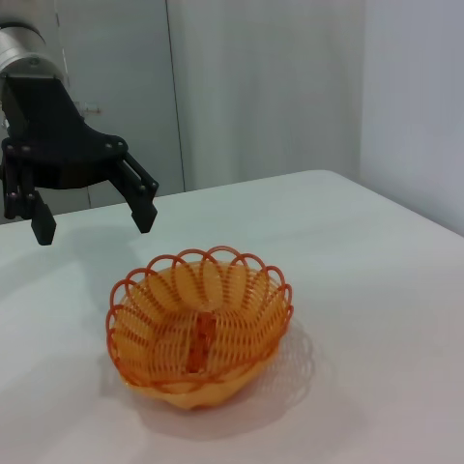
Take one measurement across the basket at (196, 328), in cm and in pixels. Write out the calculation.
Physical span ≈ 13.6 cm
Edges: (107, 337), (289, 319)
Span in pixels = √((289 - 107)² + (337 - 319)²) = 183 px
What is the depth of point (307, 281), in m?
0.58
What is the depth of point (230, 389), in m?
0.39
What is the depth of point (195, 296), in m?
0.53
